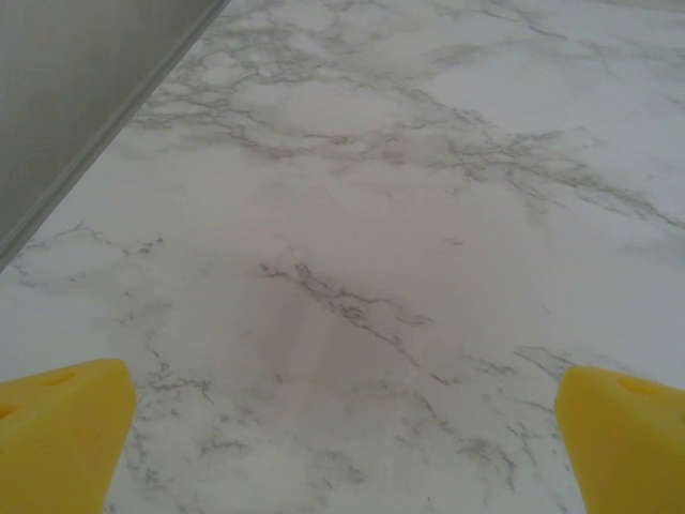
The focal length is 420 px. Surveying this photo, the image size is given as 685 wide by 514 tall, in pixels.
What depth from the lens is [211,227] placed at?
0.814 ft

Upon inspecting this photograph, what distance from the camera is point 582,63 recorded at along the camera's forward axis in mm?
314

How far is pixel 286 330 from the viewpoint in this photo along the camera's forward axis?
0.21 m

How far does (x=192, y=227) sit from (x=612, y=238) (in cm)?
24.4

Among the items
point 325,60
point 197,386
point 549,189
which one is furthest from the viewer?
point 325,60

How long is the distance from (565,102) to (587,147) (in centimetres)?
4.4

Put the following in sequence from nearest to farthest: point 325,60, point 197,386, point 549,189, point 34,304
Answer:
1. point 197,386
2. point 34,304
3. point 549,189
4. point 325,60

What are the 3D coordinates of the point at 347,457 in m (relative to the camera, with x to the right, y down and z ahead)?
(0.003, 0.089, 0.184)

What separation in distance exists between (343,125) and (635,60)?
23.2 cm

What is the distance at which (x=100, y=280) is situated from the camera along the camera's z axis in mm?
233

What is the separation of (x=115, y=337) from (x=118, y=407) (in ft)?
0.46

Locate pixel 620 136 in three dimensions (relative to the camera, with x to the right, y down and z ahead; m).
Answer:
(0.186, -0.080, 0.275)

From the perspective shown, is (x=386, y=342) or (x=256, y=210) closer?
(x=386, y=342)

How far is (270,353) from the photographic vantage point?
20.8 centimetres

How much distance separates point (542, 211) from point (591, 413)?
19.2cm

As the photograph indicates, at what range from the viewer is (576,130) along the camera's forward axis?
0.916 feet

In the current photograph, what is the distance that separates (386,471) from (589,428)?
0.400 feet

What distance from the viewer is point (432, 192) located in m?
0.26

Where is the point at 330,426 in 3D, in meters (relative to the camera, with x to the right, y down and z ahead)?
(-0.005, 0.078, 0.191)

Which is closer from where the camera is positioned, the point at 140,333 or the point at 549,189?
the point at 140,333

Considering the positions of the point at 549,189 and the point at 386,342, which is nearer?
the point at 386,342

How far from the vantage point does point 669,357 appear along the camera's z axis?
0.20 metres

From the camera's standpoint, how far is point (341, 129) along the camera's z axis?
11.27 inches
